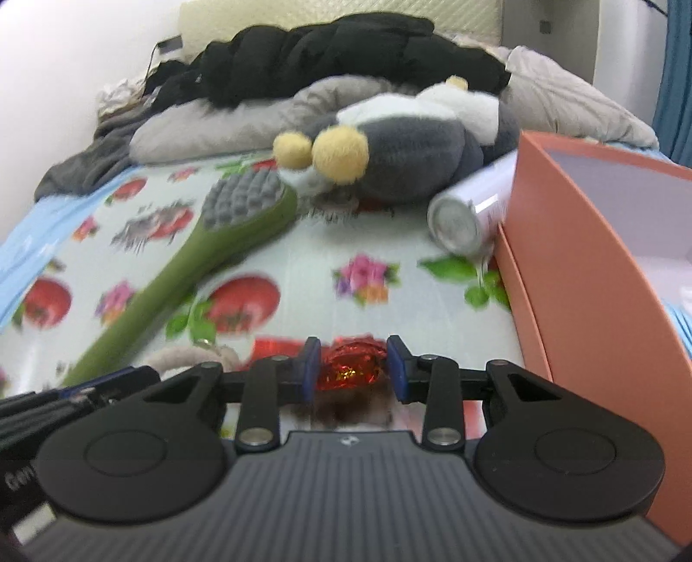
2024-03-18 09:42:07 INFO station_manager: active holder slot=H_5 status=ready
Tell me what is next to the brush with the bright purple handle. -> The brush's handle is green, not purple, and it lies on a printed sheet.
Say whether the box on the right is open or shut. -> The box is open at the top.
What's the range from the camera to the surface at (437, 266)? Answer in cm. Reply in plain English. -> Roughly 27.6 centimeters from the viewpoint.
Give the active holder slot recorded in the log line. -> H_5
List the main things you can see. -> Brush, plush toy, bedding, printed sheet, orange box, shiny red object, gripper
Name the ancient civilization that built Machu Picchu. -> The Inca
